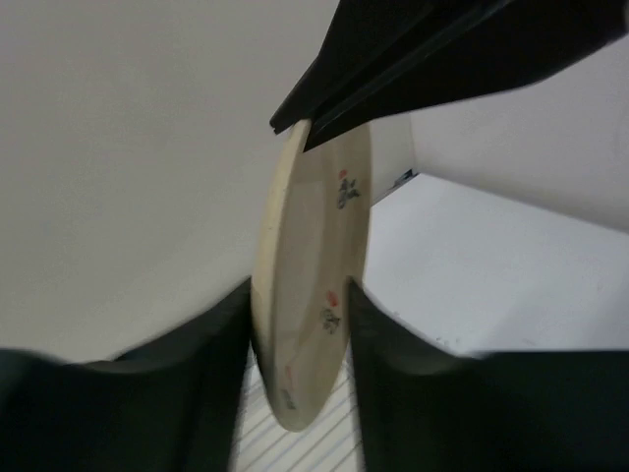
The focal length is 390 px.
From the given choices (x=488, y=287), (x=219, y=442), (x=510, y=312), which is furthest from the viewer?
(x=488, y=287)

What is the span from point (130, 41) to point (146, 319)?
1.201ft

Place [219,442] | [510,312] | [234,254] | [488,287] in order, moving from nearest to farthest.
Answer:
[219,442] → [510,312] → [488,287] → [234,254]

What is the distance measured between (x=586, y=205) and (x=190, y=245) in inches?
23.08

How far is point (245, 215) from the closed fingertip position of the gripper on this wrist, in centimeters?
46.4

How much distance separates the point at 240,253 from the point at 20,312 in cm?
29.2

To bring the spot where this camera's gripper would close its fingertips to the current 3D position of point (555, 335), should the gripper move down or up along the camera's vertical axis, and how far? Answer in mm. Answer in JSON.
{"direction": "down", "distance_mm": 90}

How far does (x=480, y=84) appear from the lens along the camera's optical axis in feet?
0.29

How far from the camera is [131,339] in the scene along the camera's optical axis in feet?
1.84

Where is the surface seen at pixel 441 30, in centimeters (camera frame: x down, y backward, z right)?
(-4.6, -8.5, 2.8)

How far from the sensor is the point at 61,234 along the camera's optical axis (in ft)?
1.49

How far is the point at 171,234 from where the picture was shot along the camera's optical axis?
537 mm

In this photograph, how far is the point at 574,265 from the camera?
49.3 cm

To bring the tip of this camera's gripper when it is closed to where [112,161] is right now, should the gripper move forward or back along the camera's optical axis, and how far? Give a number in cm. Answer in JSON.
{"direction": "forward", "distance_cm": 30.9}

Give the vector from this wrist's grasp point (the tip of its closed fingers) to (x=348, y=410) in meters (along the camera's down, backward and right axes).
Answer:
(0.162, -0.252, 0.041)

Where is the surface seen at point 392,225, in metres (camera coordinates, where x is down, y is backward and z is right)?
(-0.024, -0.670, 0.135)

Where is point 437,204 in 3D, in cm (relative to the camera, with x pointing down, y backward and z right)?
(-6.3, -68.4, 21.9)

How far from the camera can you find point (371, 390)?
0.230 ft

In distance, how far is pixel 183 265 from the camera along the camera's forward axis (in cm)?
56.7

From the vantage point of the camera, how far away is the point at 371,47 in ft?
0.30

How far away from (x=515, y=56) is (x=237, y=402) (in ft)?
0.36

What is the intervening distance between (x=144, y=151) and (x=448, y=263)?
438 mm

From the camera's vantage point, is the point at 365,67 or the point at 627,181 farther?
the point at 627,181

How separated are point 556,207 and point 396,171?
0.30 m

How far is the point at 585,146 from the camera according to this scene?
521 mm

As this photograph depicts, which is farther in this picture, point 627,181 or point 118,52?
point 627,181

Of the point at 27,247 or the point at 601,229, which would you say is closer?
the point at 27,247
